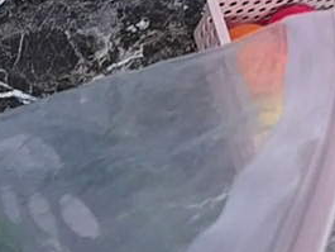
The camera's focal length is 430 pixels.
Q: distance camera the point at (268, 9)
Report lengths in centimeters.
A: 46.5 centimeters
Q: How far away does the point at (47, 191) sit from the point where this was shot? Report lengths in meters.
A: 0.228 meters
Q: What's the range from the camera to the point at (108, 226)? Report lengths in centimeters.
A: 22.0 centimeters
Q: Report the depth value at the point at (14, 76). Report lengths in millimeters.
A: 405 millimeters
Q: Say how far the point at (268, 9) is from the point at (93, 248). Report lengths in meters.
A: 0.351 meters
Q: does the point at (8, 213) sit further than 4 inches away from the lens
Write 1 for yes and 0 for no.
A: 1
